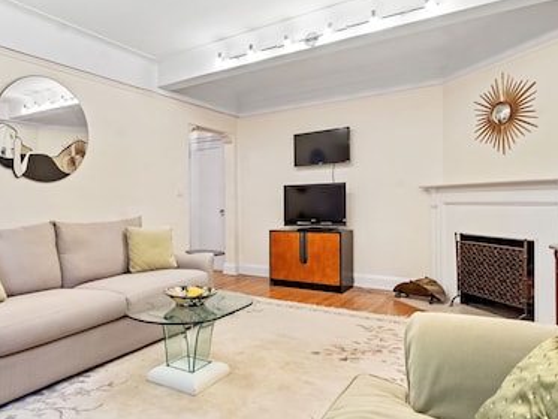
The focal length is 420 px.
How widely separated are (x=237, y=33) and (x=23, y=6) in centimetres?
197

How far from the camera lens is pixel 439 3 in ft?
11.3

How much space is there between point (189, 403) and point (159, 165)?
3130 mm

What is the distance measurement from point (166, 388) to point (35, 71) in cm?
285

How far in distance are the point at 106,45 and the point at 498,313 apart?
4.59 m

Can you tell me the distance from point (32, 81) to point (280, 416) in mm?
3208

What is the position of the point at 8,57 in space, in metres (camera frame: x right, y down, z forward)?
(-2.21, -1.25, 3.11)

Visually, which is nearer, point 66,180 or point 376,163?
point 66,180

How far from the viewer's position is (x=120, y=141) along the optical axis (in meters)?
4.21

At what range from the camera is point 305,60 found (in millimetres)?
4521

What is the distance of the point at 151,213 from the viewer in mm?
4606

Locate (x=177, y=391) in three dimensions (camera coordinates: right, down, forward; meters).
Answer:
(-0.58, 1.03, 2.29)

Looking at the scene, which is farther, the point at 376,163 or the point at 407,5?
the point at 376,163

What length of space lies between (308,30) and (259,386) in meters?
3.04

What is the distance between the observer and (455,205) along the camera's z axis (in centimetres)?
479

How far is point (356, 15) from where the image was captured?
3709 mm

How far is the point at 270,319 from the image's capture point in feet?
12.4

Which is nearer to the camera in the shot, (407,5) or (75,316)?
(75,316)

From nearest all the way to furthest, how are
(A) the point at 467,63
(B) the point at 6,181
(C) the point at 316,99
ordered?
(B) the point at 6,181, (A) the point at 467,63, (C) the point at 316,99

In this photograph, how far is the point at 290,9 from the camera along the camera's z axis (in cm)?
378

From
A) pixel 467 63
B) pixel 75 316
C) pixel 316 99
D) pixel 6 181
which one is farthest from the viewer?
pixel 316 99

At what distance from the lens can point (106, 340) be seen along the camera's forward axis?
260 cm

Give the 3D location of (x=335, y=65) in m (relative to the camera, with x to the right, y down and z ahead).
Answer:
(0.58, -1.58, 4.84)
